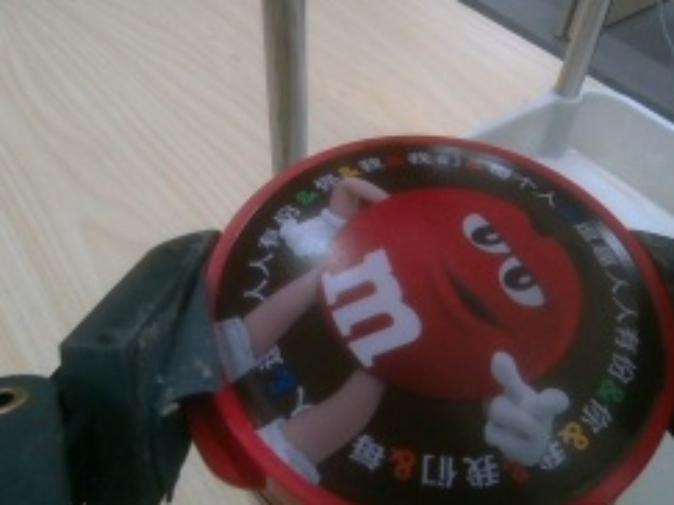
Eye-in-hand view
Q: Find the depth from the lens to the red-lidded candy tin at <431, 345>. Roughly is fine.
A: Maybe 8 cm.
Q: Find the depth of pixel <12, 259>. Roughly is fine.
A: Maybe 31 cm.
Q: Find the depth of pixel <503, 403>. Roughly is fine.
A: Maybe 7 cm.
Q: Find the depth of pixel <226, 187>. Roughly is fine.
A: Maybe 34 cm.
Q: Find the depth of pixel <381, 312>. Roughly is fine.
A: Maybe 8 cm.
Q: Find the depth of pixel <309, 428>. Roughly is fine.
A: Maybe 7 cm.
